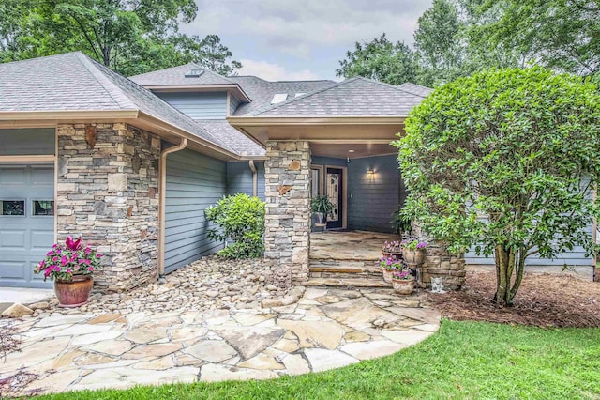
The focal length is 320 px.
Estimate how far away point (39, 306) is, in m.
4.119
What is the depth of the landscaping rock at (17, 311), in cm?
384.9
